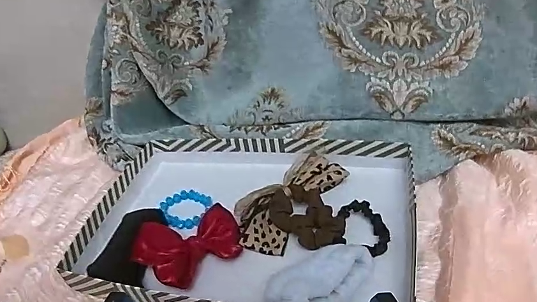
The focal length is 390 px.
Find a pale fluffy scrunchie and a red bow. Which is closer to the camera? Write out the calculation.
Pale fluffy scrunchie: pixel (324, 285), depth ≈ 28.7 cm
Red bow: pixel (175, 256), depth ≈ 36.7 cm
Compare the depths: 28.7 < 36.7
Answer: pale fluffy scrunchie
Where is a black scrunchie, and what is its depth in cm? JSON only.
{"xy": [363, 207], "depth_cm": 37.9}
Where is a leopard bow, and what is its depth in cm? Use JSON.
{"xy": [313, 172], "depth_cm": 41.4}
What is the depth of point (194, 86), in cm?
55.7
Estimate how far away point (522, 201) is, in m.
0.337
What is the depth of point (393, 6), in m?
0.422
